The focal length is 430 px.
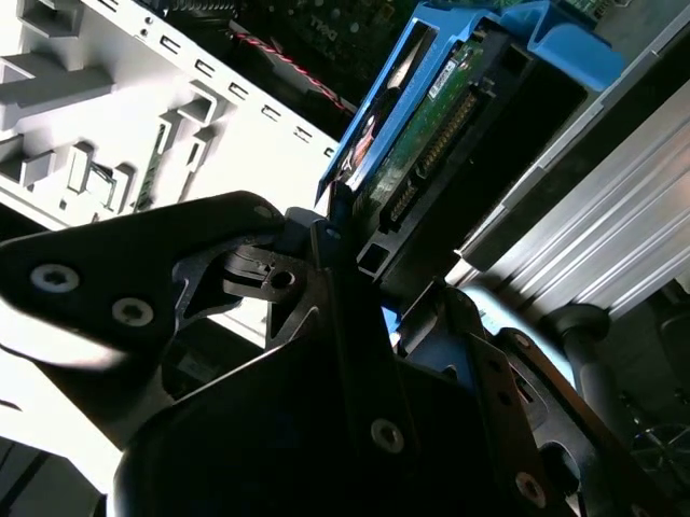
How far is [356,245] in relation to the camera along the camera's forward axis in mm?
127

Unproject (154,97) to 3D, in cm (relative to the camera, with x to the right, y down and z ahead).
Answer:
(-18.7, -15.8, 41.9)

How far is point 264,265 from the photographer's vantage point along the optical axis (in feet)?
0.361

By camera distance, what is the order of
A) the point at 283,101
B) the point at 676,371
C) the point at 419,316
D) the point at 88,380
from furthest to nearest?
the point at 676,371
the point at 283,101
the point at 419,316
the point at 88,380

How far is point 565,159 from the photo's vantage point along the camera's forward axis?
246mm

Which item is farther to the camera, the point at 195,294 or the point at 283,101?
the point at 283,101

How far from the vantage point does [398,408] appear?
0.240ft

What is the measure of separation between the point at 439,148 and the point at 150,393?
0.086 metres

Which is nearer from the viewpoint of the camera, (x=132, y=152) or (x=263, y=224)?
(x=263, y=224)

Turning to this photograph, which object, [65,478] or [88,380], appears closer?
[88,380]

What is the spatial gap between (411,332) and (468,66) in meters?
0.076

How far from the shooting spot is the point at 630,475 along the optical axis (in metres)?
0.090

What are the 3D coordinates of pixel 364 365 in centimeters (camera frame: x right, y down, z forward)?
(0.4, 2.0, 7.9)

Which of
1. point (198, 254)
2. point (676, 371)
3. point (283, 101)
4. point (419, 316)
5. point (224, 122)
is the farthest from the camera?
point (676, 371)

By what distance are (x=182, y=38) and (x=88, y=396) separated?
22.9 centimetres

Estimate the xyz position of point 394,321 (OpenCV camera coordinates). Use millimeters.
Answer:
(16, 20, 134)

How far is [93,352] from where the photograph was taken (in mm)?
63

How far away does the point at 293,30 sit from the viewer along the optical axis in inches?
14.41

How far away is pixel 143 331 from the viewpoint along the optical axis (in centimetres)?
6.7

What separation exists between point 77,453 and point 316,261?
6.1 centimetres

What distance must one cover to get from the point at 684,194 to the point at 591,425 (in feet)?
1.445

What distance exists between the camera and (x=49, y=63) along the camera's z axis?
0.405m
